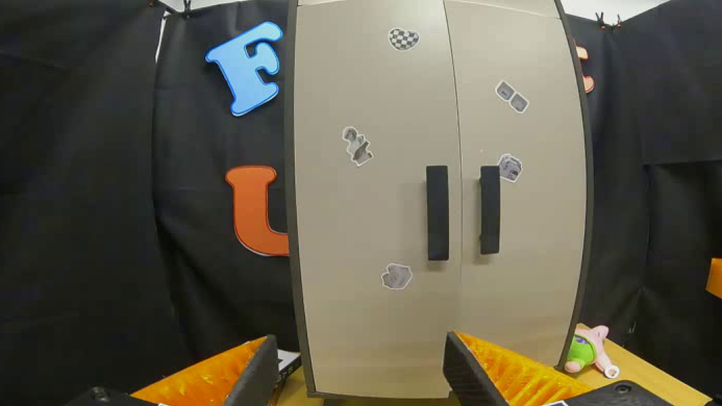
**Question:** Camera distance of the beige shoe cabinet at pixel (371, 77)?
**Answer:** The camera is 448 millimeters from the beige shoe cabinet at pixel (371, 77).

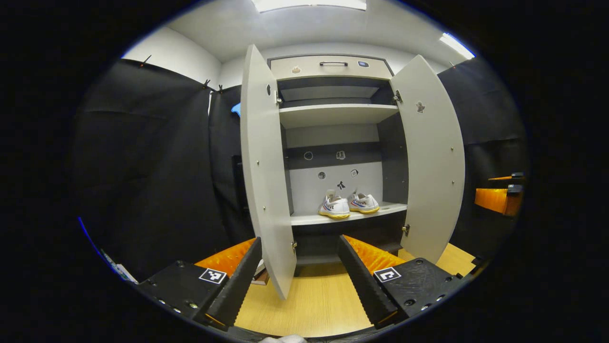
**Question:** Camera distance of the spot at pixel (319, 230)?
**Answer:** The camera is 713 millimeters from the spot at pixel (319, 230).

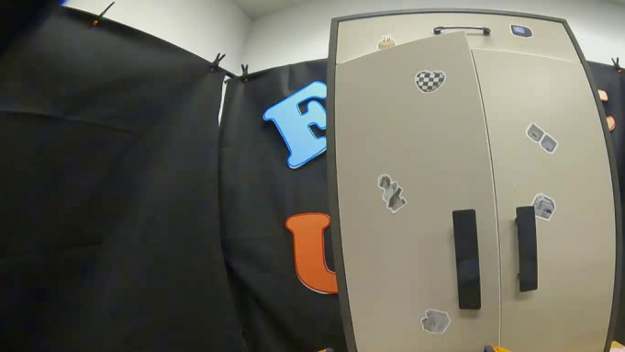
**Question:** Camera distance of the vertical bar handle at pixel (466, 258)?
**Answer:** The camera is 332 millimeters from the vertical bar handle at pixel (466, 258).

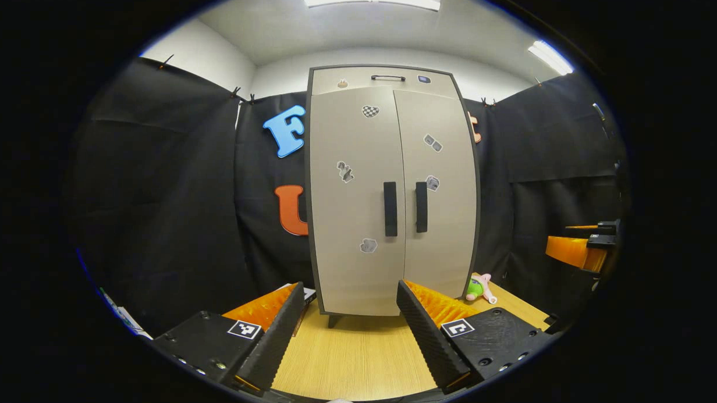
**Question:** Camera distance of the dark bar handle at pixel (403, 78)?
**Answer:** The camera is 469 millimeters from the dark bar handle at pixel (403, 78).

